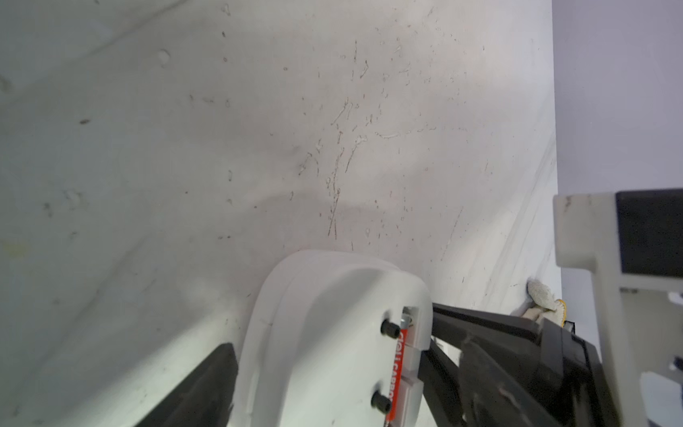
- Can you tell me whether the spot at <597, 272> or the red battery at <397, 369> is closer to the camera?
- the spot at <597, 272>
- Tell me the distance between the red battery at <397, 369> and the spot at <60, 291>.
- 13.2 centimeters
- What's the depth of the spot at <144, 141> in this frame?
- 9.8 centimeters
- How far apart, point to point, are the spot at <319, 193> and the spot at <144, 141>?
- 7.7 centimeters
